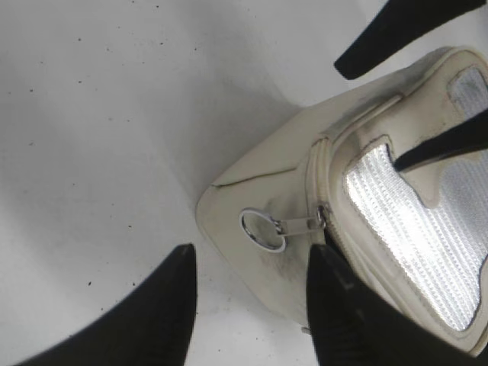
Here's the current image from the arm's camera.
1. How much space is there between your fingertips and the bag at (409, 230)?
11.1 centimeters
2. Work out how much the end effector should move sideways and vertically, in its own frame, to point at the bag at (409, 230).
right by 8.2 centimeters, down by 2.3 centimeters
